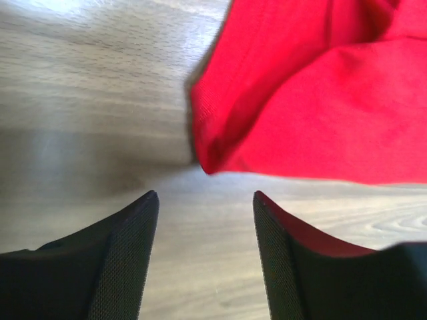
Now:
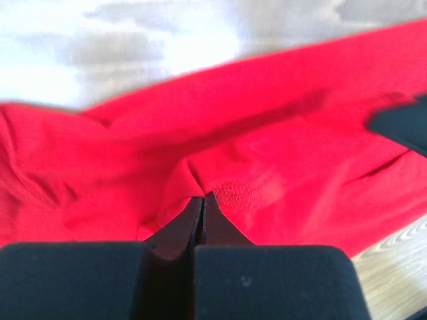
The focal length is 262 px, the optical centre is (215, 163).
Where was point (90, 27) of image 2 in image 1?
out of view
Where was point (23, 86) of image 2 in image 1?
out of view
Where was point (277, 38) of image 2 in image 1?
out of view
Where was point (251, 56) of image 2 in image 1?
out of view
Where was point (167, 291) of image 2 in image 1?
on the gripper
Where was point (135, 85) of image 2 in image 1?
out of view
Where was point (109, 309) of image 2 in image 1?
on the gripper
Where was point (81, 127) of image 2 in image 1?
out of view
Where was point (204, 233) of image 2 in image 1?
on the gripper
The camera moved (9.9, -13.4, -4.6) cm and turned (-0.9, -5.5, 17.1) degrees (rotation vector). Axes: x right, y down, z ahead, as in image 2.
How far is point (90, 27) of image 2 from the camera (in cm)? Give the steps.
In image 1: out of view, so can't triangulate
Estimated depth: about 15.0 cm
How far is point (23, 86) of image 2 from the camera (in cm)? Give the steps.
In image 1: out of view, so can't triangulate
Estimated depth: about 14.7 cm
